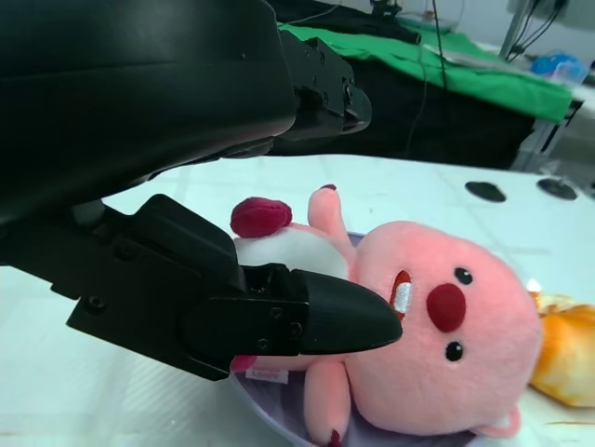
Tell me how far into the scene the spot at (136, 413) sits, measured from the camera. Use a full sentence.
Measured from the camera, the spot at (136, 413) is 8.2 in away.

What is the depth value of the spot at (506, 220)? Use a full sentence.
The z-distance from the camera to the spot at (506, 220) is 18.9 in.

How far is it from the doll at pixel (437, 318) over to the spot at (201, 196)? Use a full sentence.
The 3D distance between the doll at pixel (437, 318) and the spot at (201, 196) comes to 11.5 in.

Say which is more distant from the camera: the doll at pixel (437, 318) or the spot at (285, 15). Use a full sentence.
Of the doll at pixel (437, 318) and the spot at (285, 15), the one with the larger depth is the spot at (285, 15).

What is the distance between the spot at (136, 413) and the spot at (285, 15), measured point to point? Use a full sentence.
Measured point to point, the spot at (136, 413) and the spot at (285, 15) are 38.2 in apart.

Is the camera more than 5.1 in away from the spot at (17, 399)?
Yes.

